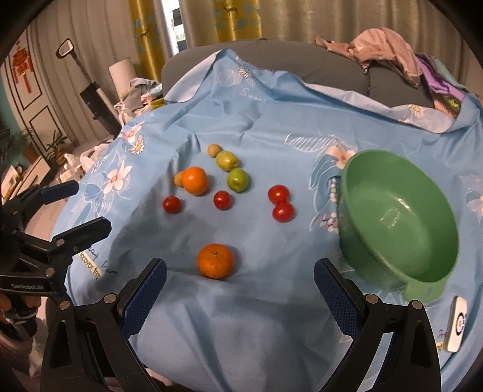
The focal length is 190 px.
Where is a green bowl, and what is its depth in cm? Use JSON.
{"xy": [398, 230], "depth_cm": 21.1}
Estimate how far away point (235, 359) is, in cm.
14.7
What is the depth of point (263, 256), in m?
0.221
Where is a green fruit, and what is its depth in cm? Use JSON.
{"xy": [237, 180], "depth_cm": 27.3}
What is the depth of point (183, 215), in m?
0.274
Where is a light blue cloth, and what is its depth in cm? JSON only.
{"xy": [259, 330], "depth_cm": 16.3}
